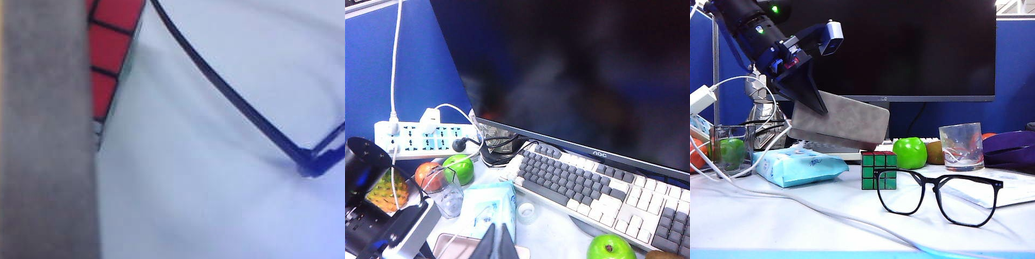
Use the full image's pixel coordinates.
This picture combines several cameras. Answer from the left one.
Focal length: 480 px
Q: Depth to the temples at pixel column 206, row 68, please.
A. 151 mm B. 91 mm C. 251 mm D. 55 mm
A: C. 251 mm
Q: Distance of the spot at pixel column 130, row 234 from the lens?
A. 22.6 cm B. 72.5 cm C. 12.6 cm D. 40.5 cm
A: A. 22.6 cm
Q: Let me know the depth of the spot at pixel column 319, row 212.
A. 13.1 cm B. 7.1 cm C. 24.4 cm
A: C. 24.4 cm
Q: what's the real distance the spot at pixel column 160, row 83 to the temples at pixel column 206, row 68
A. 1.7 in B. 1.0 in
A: B. 1.0 in
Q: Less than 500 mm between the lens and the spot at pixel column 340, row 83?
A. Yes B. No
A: A. Yes
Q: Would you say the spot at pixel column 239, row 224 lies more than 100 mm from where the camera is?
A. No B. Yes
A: B. Yes
